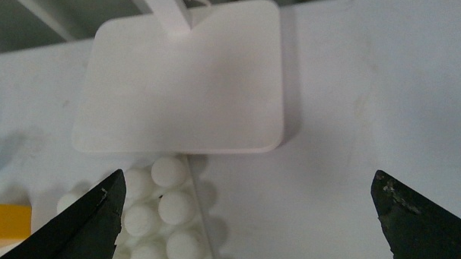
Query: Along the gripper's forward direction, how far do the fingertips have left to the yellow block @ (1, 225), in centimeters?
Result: 10.6 centimeters.
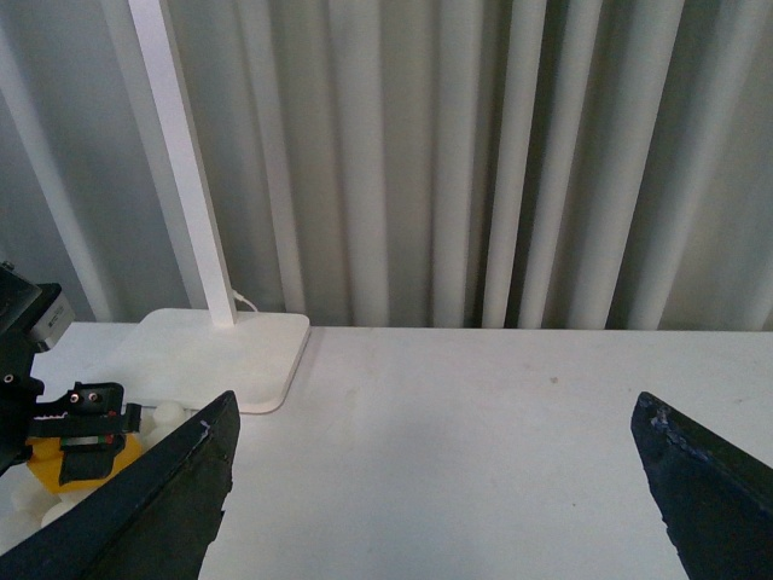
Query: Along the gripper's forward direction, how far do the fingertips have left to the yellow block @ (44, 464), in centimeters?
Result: 12.1 centimeters.
